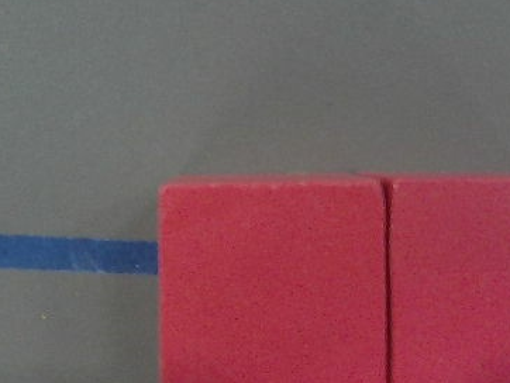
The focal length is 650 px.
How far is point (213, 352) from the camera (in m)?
0.143
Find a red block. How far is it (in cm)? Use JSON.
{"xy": [274, 259], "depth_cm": 14.3}
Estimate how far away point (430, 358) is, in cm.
14.3
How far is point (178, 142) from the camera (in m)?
0.191
